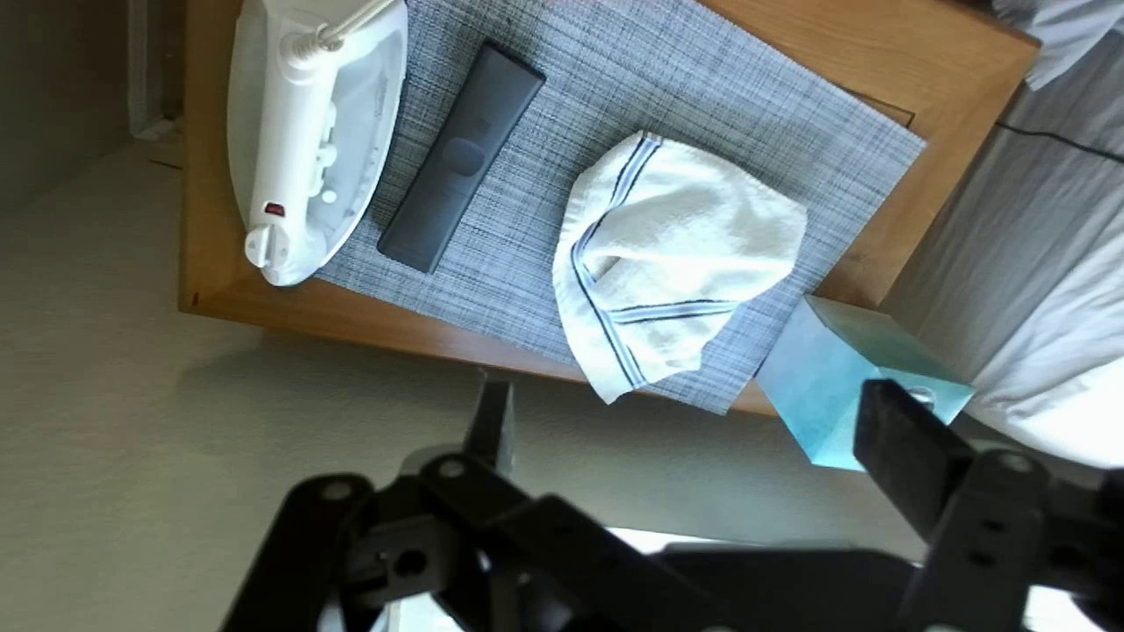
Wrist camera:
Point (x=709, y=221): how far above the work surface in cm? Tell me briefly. Its height is 3.3 cm.
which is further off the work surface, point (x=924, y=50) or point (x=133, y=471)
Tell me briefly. Point (x=133, y=471) is higher.
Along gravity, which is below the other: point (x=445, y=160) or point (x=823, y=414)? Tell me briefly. Point (x=445, y=160) is lower.
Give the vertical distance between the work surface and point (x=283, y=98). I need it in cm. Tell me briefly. Its height is 12.9 cm.
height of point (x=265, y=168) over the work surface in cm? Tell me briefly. Its height is 12.8 cm.
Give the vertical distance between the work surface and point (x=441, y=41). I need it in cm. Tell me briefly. Its height is 0.0 cm.
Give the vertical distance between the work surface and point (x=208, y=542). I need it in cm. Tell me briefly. Its height is 16.2 cm.
